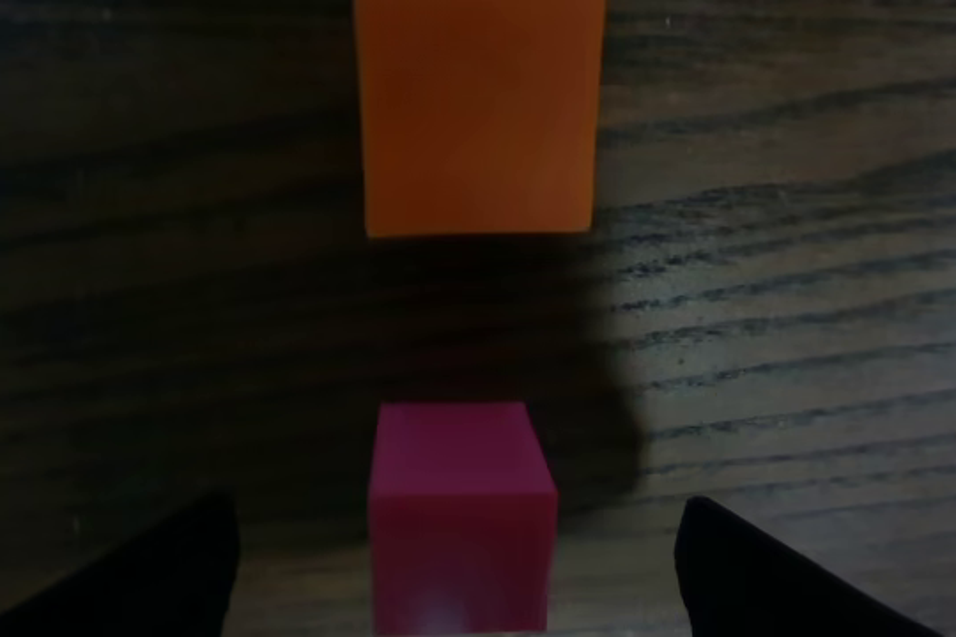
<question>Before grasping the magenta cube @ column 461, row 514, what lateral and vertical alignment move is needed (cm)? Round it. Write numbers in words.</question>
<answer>right: zero centimetres, then up: two centimetres</answer>
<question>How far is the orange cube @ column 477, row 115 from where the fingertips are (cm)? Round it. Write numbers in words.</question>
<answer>seven centimetres</answer>
